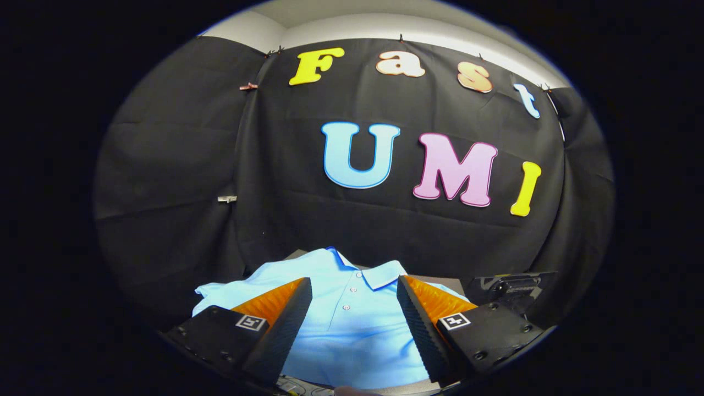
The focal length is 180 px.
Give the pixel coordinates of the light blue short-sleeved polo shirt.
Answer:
(352, 324)

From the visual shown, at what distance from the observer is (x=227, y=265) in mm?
743

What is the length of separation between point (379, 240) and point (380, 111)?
2.140ft

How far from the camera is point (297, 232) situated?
2.762 feet

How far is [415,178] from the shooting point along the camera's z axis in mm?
694

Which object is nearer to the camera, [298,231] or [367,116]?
[367,116]

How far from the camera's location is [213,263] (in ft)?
2.154

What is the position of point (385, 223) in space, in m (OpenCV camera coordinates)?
(0.121, 0.109, 0.751)

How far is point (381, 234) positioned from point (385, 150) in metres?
0.407

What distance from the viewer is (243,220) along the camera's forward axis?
810 millimetres

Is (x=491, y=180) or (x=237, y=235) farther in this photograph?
(x=237, y=235)

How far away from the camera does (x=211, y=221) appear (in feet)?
2.150

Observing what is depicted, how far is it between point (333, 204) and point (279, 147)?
0.426 m

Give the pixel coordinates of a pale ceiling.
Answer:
(337,6)

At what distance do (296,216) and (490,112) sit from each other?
44.60 inches

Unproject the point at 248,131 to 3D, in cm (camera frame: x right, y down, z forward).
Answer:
(-55.8, -40.9, 71.9)

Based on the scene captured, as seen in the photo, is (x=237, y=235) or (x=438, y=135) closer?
(x=438, y=135)

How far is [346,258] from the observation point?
81.8 cm

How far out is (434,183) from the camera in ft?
2.236
